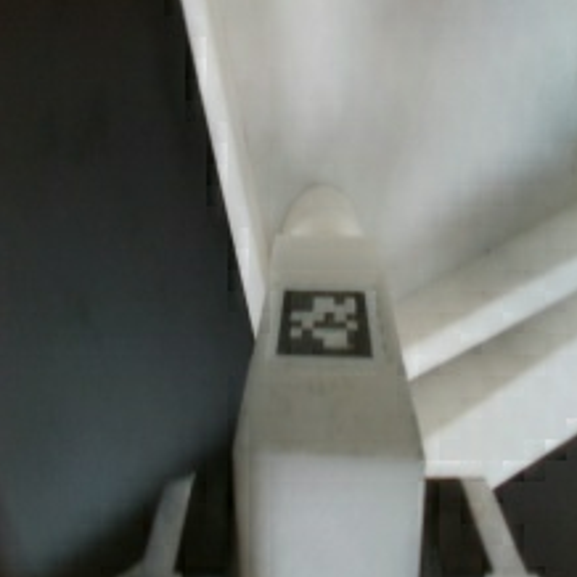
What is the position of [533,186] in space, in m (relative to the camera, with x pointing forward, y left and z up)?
(0.157, -0.093, 0.022)

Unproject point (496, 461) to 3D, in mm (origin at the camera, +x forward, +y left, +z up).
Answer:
(145, -72, -34)

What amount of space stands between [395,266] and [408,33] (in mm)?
49

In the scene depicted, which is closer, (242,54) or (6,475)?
(242,54)

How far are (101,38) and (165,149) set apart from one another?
1.21 inches

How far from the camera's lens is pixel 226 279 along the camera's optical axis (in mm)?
168

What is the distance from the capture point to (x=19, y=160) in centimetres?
16.2

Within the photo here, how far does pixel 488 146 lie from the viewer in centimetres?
15.6

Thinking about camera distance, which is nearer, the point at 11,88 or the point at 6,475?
the point at 11,88

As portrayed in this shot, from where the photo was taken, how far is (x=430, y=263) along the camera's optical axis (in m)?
0.163

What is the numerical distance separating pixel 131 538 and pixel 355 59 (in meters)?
0.149

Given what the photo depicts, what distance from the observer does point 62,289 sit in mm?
170

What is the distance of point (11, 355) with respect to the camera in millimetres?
175

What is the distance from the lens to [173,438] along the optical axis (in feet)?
0.591

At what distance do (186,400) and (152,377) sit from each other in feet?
0.050

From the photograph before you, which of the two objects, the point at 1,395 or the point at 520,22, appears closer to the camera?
the point at 520,22

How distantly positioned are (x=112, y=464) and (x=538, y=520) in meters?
0.186

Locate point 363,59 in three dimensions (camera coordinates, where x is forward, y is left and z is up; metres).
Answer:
(0.152, -0.028, 0.047)

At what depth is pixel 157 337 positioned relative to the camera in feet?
0.567

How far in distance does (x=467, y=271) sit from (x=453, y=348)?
0.083 ft

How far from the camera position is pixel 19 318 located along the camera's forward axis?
0.567 feet
